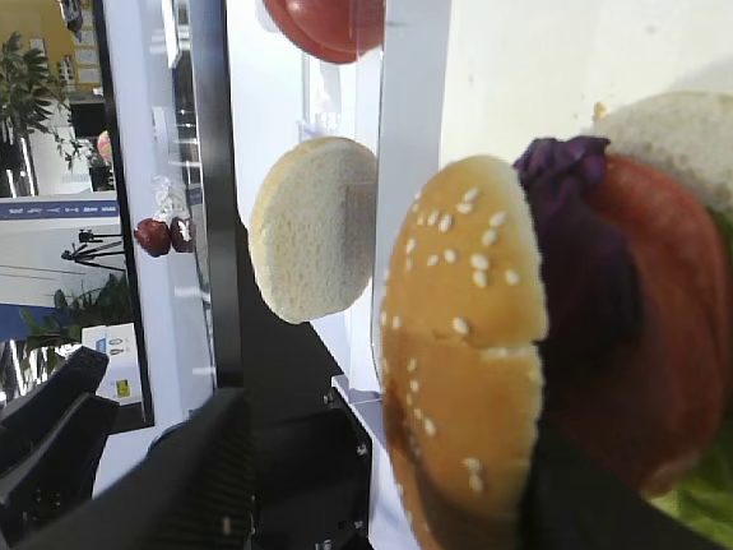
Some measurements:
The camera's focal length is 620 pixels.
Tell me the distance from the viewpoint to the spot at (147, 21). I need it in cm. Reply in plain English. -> Along the camera's viewing axis, the spot at (147, 21) is 136.9 centimetres out.
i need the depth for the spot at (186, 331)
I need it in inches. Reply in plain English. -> The spot at (186, 331) sits 66.8 inches from the camera.
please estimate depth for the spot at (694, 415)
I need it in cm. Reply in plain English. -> The range from the camera to the spot at (694, 415) is 10.9 centimetres.
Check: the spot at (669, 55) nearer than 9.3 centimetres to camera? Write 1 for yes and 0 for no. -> 0
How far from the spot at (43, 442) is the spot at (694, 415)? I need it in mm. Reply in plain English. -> A straight line from the spot at (694, 415) to the spot at (43, 442) would be 370 millimetres long.
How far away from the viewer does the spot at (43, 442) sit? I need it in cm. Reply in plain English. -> The distance from the camera to the spot at (43, 442) is 37.4 centimetres.
